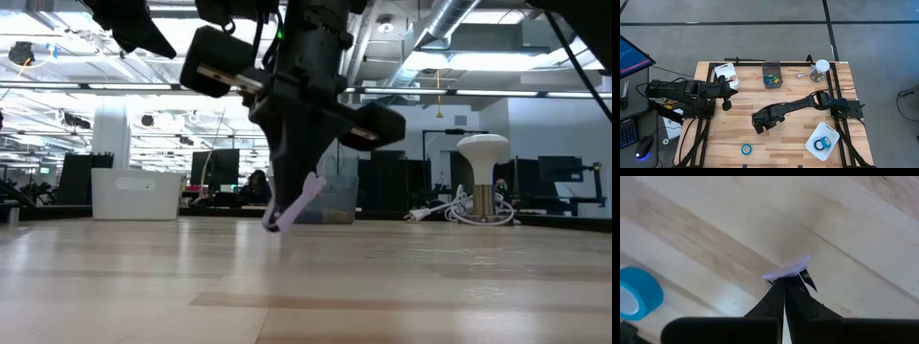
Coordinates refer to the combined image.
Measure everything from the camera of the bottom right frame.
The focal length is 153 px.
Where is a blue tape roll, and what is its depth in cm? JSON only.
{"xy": [636, 292], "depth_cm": 16.7}
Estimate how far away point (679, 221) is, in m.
0.14
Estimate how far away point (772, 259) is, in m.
0.14
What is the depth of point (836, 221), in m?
0.12
